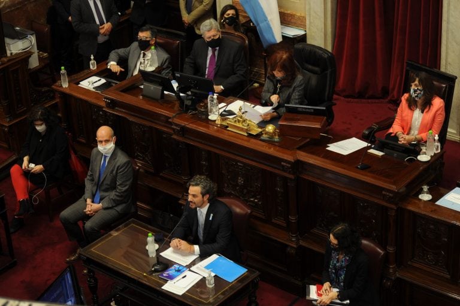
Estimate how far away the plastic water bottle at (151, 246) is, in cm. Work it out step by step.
Edge pixels: (150, 232), (151, 257)
True size ≈ 18.6 cm
Size in the image = √((151 - 150)² + (257 - 232)²) = 25 px
Focal length ≈ 1410 px
Distance = focal length · true size / size in the image = 1410 · 18.6 / 25 = 1049.0 cm
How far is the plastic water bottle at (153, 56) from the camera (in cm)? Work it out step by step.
Edge pixels: (154, 45), (151, 71)
True size ≈ 26.1 cm
Size in the image = √((154 - 151)² + (71 - 45)²) = 26 px
Distance = focal length · true size / size in the image = 1410 · 26.1 / 26 = 1415.4 cm
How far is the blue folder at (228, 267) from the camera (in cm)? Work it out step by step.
Edge pixels: (204, 267), (247, 271)
True size ≈ 30.5 cm
Size in the image = √((247 - 204)² + (271 - 267)²) = 43 px
Distance = focal length · true size / size in the image = 1410 · 30.5 / 43 = 1000.1 cm
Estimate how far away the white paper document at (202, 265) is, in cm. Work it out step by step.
Edge pixels: (215, 254), (202, 276)
True size ≈ 18.3 cm
Size in the image = √((215 - 202)² + (276 - 254)²) = 26 px
Distance = focal length · true size / size in the image = 1410 · 18.3 / 26 = 992.4 cm
